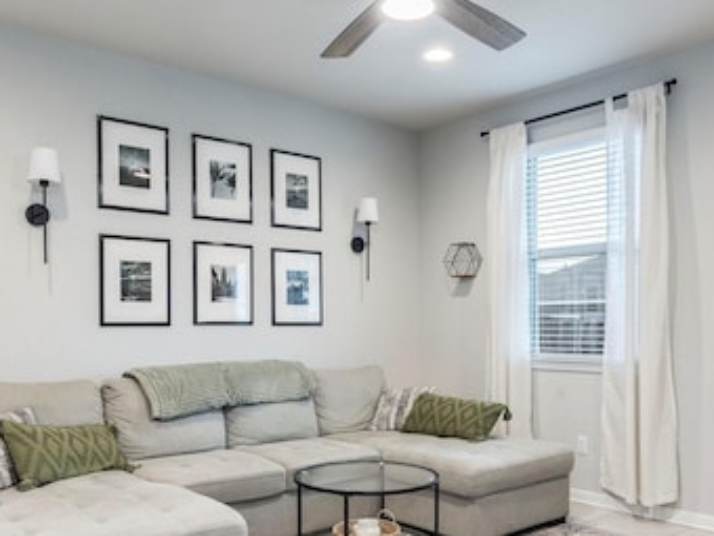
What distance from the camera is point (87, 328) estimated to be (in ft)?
12.8

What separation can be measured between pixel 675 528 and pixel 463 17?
2.99 meters

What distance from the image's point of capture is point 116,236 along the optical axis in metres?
4.05

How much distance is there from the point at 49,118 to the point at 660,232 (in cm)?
349

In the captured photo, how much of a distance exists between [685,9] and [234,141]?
2.66 metres

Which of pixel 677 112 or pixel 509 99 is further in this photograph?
pixel 509 99

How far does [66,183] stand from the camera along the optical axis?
12.8ft

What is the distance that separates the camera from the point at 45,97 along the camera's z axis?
387 cm

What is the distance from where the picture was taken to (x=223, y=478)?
10.8 feet

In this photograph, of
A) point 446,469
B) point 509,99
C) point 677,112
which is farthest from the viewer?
point 509,99

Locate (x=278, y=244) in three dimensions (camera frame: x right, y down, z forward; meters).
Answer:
(-0.54, -0.15, 4.79)

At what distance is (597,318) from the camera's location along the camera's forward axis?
453cm

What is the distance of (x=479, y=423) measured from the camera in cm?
404

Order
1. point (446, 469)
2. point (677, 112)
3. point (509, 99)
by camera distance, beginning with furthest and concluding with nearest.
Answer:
1. point (509, 99)
2. point (677, 112)
3. point (446, 469)

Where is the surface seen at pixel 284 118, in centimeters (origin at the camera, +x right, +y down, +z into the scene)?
(-50, -100, 489)

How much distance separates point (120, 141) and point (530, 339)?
294cm

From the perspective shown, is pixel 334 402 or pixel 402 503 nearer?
pixel 402 503

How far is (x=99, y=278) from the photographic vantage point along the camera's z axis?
13.0 feet

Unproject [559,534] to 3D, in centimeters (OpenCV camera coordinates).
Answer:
(109, 145, 373)

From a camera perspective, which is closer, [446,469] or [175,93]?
[446,469]

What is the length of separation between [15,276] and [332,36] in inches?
83.4

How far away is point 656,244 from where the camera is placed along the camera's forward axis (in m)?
4.14

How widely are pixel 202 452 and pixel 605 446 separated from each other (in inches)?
95.3
